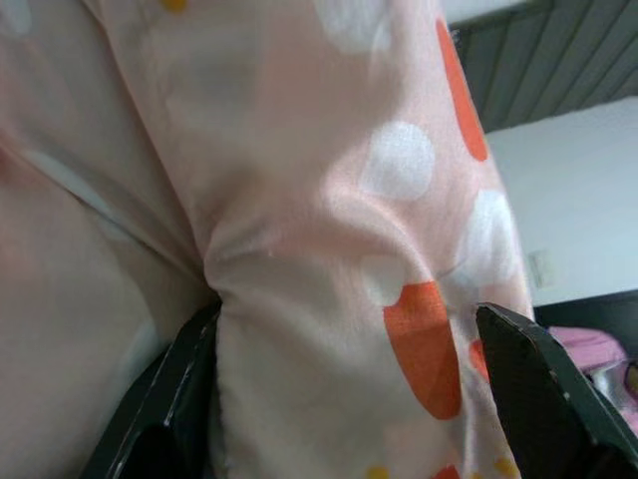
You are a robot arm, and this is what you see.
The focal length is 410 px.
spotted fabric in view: yes
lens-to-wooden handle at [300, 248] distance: not visible
